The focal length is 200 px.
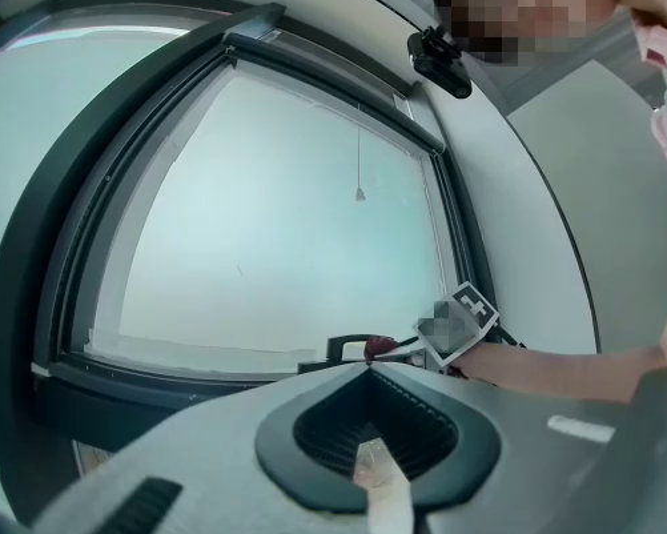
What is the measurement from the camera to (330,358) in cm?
31.0

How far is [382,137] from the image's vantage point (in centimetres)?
63.6

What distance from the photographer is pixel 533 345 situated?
0.352 meters

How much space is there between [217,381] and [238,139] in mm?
460

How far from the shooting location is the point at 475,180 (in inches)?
22.46

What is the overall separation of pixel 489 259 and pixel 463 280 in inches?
4.83

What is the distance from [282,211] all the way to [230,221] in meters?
0.101

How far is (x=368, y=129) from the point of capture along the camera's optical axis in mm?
612

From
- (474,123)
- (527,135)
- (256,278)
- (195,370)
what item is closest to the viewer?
(195,370)

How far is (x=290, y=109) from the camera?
0.485 meters

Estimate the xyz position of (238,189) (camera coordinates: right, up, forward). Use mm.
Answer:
(-184, 147, 362)

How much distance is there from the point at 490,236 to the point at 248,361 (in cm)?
70.1

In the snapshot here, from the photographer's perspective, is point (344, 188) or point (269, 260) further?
point (344, 188)

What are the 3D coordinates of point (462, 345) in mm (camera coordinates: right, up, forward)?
(142, -89, 188)

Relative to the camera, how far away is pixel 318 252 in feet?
1.311

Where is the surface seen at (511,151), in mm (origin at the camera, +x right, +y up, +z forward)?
(572, 390, 452)

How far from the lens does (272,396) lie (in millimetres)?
74

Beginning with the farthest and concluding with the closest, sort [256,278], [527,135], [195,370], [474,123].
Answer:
1. [474,123]
2. [527,135]
3. [256,278]
4. [195,370]

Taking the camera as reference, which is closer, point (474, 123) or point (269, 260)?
point (269, 260)

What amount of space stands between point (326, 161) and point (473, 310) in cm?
46.8

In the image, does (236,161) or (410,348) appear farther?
(236,161)

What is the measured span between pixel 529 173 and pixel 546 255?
0.261 metres

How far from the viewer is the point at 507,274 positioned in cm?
44.9
